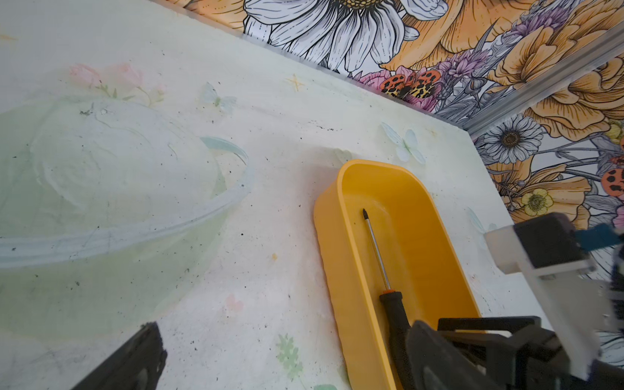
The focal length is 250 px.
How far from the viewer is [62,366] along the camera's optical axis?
14.2 cm

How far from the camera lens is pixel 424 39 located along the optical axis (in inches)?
19.90

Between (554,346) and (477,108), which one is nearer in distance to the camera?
(554,346)

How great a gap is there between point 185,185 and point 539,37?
2.454ft

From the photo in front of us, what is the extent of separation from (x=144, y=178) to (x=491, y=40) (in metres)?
0.674

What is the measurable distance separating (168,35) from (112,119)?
0.145 meters

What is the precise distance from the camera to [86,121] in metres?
0.208

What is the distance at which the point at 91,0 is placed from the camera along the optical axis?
0.264 meters

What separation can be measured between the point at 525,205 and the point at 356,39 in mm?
618

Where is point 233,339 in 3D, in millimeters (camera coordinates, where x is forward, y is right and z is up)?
(204, -67, -113)

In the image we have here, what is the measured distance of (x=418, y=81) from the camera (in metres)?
0.598

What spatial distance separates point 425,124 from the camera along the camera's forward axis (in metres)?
0.612

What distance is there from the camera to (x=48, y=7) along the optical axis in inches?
9.13

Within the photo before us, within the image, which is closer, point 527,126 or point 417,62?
point 417,62

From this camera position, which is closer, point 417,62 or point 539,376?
point 539,376

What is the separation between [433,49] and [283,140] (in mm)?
398

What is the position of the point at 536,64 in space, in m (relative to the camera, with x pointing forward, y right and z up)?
(0.646, 0.523, 0.286)

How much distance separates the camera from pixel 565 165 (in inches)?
26.33

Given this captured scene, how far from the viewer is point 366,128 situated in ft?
1.526

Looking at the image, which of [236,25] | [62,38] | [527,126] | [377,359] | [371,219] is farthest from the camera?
[527,126]

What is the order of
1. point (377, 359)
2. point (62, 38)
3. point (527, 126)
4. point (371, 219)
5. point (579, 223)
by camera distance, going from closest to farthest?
1. point (377, 359)
2. point (62, 38)
3. point (371, 219)
4. point (579, 223)
5. point (527, 126)

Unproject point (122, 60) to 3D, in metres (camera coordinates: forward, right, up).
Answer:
(0.253, -0.207, 0.136)

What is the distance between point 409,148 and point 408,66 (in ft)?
0.562
